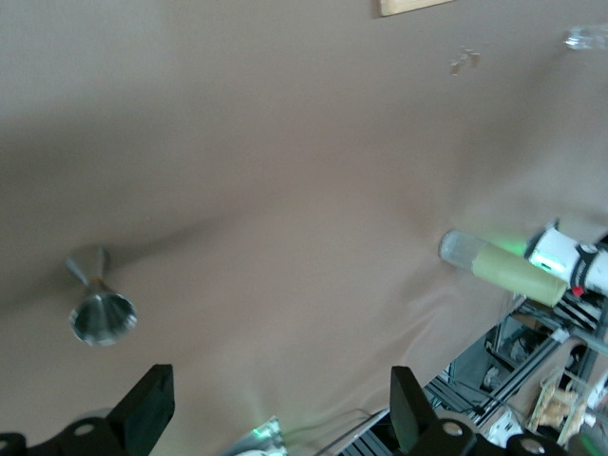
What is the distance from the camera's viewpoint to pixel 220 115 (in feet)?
1.359

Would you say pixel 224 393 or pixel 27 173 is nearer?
pixel 27 173

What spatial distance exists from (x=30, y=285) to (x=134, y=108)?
0.205 metres

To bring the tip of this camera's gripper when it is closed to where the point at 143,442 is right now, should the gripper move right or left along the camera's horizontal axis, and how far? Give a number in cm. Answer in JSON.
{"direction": "left", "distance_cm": 4.5}

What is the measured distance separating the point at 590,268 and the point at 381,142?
0.781 m

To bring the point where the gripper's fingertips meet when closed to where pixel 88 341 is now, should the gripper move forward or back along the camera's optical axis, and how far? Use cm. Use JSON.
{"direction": "forward", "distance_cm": 14.7}

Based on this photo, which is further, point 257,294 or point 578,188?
point 578,188

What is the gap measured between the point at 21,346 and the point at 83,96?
26.5 centimetres

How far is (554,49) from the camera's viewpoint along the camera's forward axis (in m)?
0.759

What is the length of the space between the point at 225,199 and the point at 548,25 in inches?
28.67

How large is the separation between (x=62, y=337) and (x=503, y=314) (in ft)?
3.804

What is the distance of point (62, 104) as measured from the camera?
12.93 inches

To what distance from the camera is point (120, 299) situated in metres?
0.324

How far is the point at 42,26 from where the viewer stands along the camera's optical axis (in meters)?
0.303

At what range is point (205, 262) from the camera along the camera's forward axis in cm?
47.2

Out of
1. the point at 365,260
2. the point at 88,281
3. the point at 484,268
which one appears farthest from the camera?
the point at 484,268

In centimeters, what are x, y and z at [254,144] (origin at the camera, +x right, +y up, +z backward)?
(-6.5, 10.7, -45.1)

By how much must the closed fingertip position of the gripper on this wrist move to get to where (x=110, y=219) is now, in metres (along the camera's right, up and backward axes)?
(-0.198, 0.075, -0.223)

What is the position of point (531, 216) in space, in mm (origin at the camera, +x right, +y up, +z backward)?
(613, 44, -998)

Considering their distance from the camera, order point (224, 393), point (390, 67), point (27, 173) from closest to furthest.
point (27, 173) < point (390, 67) < point (224, 393)

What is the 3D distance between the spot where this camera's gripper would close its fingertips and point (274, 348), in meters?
0.460

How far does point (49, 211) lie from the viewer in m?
0.353

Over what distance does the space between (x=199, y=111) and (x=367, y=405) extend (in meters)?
0.743

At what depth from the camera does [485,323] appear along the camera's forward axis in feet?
3.563

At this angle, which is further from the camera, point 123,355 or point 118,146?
point 123,355

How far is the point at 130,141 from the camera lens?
0.371 m

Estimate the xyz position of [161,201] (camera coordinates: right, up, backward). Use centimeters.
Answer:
(-16.4, 3.4, -41.1)
